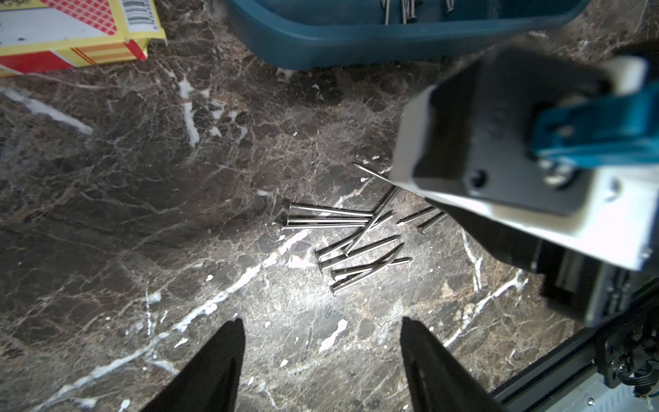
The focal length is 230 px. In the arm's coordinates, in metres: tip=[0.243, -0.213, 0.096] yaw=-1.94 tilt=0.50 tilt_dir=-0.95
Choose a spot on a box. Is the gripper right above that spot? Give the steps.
Box: pixel (356, 39)
Where the gripper would land: (292, 265)
Gap right in the image ≈ 0.020 m
Gap up in the image ≈ 0.119 m
Image right, in the arm's axes = (cos(yaw), sin(yaw)) = (cos(-1.94), sin(-1.94)) = (-0.361, -0.933)
Image up, in the arm's axes = (-sin(yaw), cos(yaw)) = (0.933, -0.361)
Move = gap right × image right + gap up × image up = 0.020 × (-0.361, -0.933) + 0.119 × (0.933, -0.361) = (0.104, -0.062) m
Goal = tip + move = (0.243, -0.213) + (0.104, -0.062) = (0.347, -0.275) m
Length of the move = √(0.104² + (-0.062)²) = 0.121 m
Lined up (within 0.02 m)? 0.121 ≥ 0.02, so no
